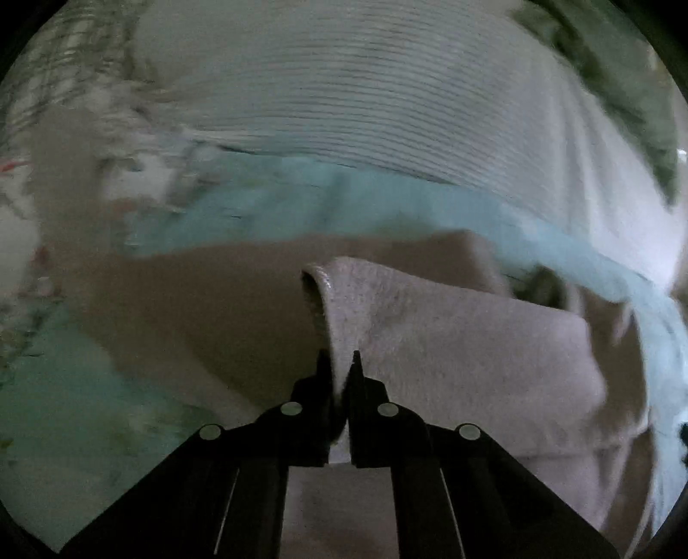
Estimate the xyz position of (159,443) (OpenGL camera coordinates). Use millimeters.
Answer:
(-122, -104, -126)

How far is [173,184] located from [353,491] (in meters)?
0.355

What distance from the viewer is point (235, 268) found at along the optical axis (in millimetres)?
221

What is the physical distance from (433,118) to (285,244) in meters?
0.231

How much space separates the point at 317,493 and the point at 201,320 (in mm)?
151

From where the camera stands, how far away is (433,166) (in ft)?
0.989

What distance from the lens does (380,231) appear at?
0.892 feet

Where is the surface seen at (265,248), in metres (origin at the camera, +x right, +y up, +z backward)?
(-0.068, 0.038, -0.238)

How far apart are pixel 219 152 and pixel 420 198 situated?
283mm

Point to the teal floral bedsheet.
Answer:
(73, 413)

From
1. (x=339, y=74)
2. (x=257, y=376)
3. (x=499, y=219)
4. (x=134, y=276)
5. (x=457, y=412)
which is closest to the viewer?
(x=457, y=412)

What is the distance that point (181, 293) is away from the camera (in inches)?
7.88

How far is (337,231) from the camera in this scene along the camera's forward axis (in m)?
0.263

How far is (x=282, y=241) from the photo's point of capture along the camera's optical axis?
24.6cm

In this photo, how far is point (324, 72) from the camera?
0.233 m

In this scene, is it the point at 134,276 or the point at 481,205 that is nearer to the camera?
the point at 134,276

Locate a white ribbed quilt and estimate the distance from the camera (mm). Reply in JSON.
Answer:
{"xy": [387, 107], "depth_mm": 258}

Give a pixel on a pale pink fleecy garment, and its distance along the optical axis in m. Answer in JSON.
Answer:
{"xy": [464, 343], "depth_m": 0.159}

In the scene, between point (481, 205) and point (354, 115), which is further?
point (481, 205)

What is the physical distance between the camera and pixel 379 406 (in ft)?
0.262
